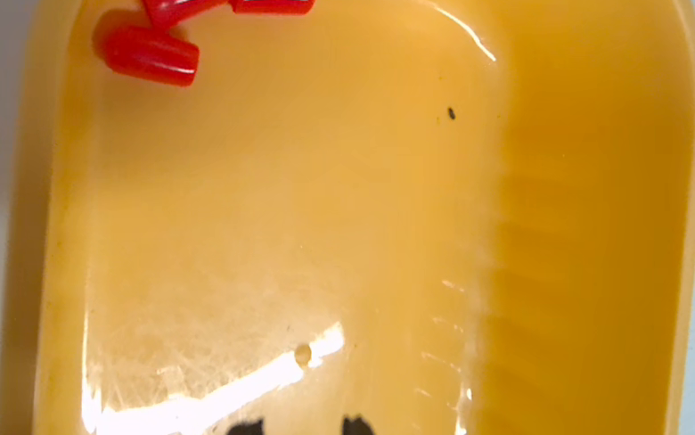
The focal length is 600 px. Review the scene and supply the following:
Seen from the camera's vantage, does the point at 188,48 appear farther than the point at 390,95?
No

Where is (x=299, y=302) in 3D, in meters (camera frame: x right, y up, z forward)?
(-0.015, -0.022, 0.185)

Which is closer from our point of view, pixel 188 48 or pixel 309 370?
pixel 188 48

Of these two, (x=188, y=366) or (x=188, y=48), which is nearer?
(x=188, y=48)

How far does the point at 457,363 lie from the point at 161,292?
106 mm

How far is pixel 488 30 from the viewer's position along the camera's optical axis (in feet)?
0.62

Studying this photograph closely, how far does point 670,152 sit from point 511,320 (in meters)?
0.07

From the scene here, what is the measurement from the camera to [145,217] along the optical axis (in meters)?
0.16

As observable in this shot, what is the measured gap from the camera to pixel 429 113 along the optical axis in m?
0.19

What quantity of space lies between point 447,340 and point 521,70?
88mm

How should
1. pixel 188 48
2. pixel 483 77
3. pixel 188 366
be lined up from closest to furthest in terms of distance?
pixel 188 48 < pixel 188 366 < pixel 483 77

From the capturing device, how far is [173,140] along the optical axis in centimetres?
15.5

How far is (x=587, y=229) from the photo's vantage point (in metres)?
0.18

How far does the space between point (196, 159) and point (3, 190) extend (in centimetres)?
4.8

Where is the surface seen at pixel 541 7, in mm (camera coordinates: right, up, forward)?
(55, 57, 168)

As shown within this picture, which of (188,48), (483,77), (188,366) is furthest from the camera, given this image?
(483,77)

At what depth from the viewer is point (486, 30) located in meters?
0.19

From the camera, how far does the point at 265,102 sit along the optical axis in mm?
165

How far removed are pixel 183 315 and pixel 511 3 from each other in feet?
0.41

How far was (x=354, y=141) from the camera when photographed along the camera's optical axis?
0.595 ft

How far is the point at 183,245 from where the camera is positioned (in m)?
0.16

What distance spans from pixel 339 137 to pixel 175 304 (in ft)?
0.21

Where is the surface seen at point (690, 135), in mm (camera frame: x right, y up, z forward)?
(86, 21, 156)
